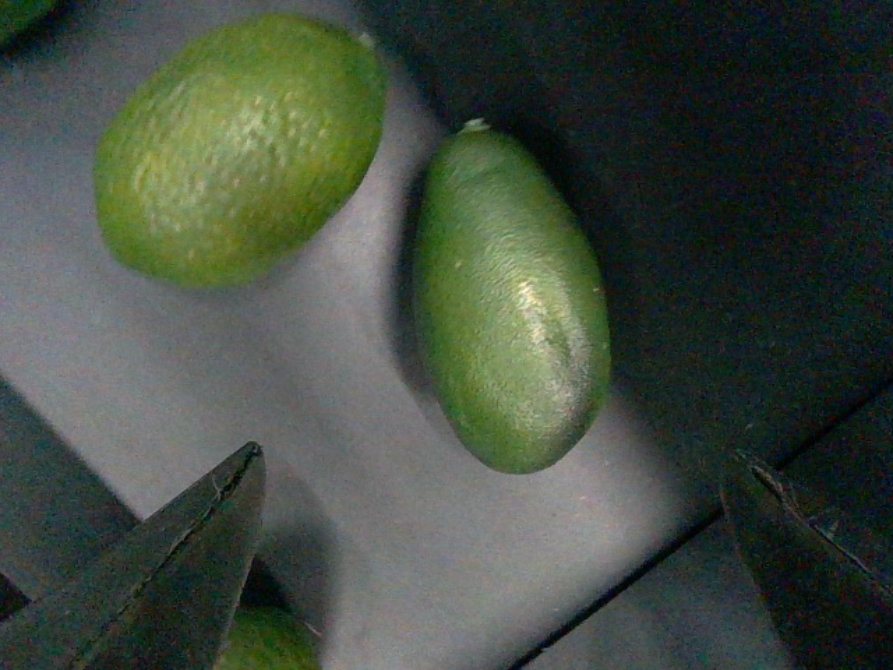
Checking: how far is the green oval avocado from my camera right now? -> roughly 13.7 centimetres
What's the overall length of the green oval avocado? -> roughly 9.8 centimetres
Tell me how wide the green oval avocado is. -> roughly 5.1 centimetres
